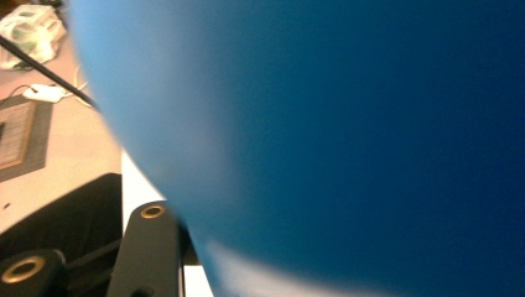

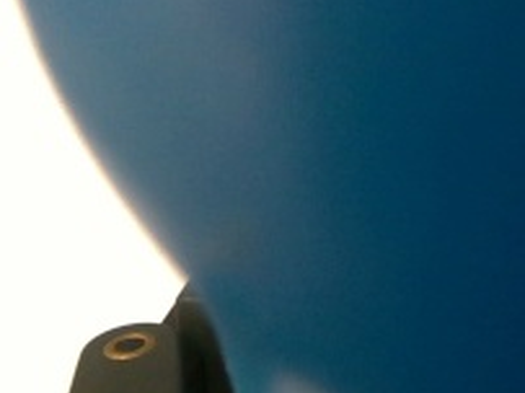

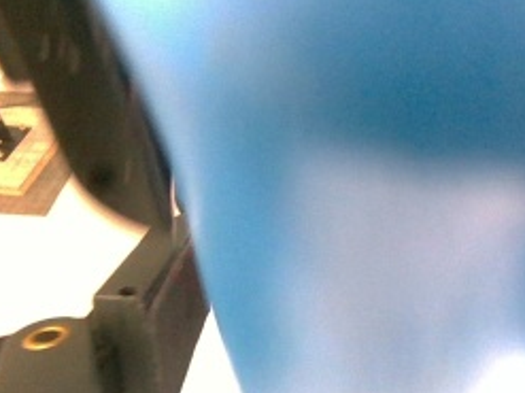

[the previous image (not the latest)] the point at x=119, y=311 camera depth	19.7 centimeters
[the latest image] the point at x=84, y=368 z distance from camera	6.3 centimeters
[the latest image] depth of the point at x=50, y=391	5.9 centimeters
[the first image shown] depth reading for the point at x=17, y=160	125.2 centimeters
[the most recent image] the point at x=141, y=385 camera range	7.3 centimeters
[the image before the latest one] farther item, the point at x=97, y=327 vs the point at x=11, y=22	the point at x=11, y=22
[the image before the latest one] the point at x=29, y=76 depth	29.6 centimeters
